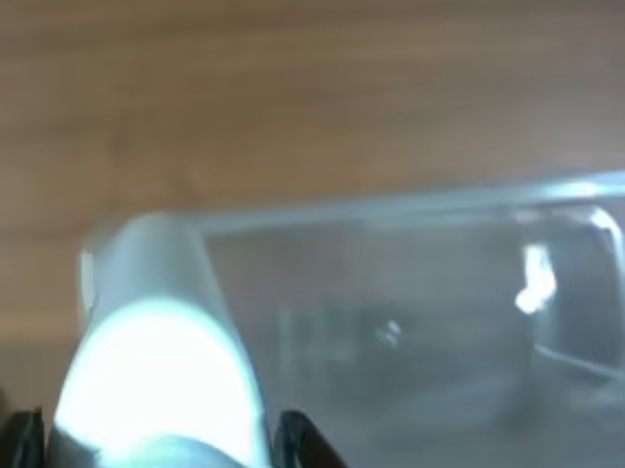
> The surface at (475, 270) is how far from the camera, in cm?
41.2 centimetres
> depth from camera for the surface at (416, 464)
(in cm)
39.6 centimetres
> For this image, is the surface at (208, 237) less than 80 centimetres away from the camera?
yep
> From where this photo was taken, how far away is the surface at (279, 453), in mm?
90 millimetres
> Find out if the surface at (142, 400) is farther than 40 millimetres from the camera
yep
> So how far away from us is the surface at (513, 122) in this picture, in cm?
42.3 centimetres
